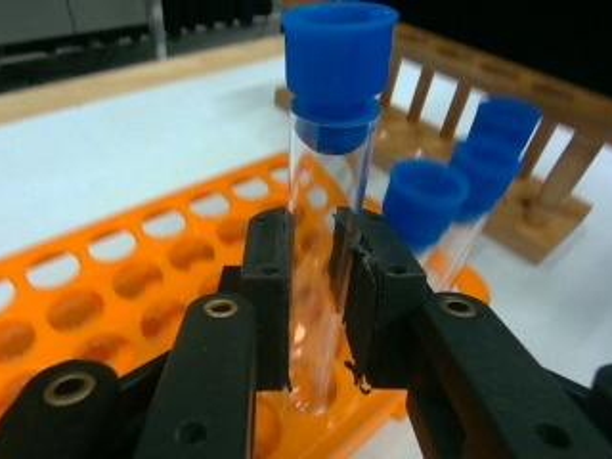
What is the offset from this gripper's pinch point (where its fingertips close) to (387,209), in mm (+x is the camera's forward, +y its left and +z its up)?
(-29, -15, 12)

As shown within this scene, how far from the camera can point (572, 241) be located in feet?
0.887

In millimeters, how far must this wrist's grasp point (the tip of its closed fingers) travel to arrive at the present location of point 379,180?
194

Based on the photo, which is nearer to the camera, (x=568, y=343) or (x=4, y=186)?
(x=568, y=343)

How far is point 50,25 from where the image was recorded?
4.532 feet

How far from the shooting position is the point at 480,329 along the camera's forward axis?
0.067 m

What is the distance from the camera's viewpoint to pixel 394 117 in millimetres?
338

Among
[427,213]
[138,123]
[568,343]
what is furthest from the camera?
[138,123]

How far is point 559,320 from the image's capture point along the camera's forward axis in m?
0.221

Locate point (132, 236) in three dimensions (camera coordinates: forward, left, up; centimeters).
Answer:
(16.4, 7.0, -0.3)

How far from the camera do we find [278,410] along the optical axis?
0.116 m

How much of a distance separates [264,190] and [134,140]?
0.504 ft

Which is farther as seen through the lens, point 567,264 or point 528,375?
point 567,264

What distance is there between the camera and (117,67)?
1.797 meters

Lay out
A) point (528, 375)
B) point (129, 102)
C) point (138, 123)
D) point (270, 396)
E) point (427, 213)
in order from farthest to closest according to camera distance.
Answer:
1. point (129, 102)
2. point (138, 123)
3. point (270, 396)
4. point (427, 213)
5. point (528, 375)

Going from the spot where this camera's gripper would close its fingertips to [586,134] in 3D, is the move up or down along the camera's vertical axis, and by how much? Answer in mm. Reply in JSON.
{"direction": "up", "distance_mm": 53}

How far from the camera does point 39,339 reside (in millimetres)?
124

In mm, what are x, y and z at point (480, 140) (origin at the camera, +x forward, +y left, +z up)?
(111, -45, 23)

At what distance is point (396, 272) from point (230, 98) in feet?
1.072

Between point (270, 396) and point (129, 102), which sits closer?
point (270, 396)

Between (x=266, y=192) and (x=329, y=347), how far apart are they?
0.400ft

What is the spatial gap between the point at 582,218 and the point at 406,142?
0.121 metres

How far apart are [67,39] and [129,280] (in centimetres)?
211.2

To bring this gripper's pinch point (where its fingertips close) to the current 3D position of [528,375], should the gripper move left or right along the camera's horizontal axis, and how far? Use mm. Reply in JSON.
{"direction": "right", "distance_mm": 28}

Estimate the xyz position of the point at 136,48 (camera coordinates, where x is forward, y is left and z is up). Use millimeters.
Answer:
(1967, 829, 885)

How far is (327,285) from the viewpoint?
0.250ft
